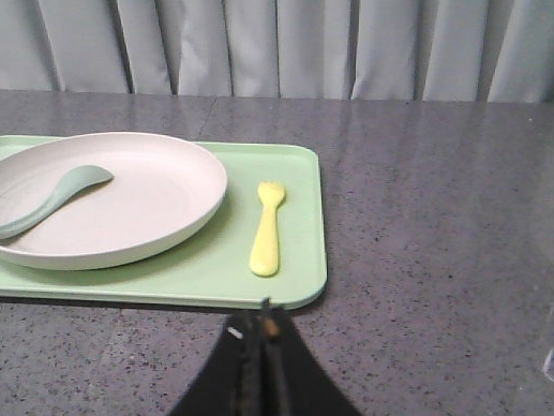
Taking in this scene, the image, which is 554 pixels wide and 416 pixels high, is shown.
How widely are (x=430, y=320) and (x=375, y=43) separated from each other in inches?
18.49

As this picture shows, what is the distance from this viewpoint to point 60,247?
1.353 ft

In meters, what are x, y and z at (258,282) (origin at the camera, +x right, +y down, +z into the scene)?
(-0.013, 0.055, 0.386)

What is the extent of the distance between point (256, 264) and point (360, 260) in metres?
0.083

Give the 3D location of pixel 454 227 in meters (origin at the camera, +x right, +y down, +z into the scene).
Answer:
(0.152, 0.017, 0.463)

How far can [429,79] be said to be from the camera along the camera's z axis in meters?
0.740

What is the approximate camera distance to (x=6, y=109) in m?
0.692

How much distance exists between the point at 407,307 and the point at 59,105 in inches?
21.95

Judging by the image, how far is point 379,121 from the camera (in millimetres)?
679

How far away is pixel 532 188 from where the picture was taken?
1.736ft

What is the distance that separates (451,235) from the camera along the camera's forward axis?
1.484 ft

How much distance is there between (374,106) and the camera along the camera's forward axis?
72.7 centimetres

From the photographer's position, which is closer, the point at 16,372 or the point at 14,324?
the point at 16,372

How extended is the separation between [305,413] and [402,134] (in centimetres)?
60.0

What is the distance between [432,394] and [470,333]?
0.204 ft

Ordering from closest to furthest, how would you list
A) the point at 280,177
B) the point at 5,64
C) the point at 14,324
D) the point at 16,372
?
1. the point at 16,372
2. the point at 14,324
3. the point at 280,177
4. the point at 5,64

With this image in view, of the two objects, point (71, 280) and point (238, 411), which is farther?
point (71, 280)

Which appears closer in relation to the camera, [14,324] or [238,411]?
[238,411]

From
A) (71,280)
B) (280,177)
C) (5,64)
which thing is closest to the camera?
(71,280)

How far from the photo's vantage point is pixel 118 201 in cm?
47.7

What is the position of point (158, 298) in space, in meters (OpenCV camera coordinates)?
(-0.080, 0.061, 0.352)

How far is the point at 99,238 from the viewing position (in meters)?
0.426

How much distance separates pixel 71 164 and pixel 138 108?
0.208 meters
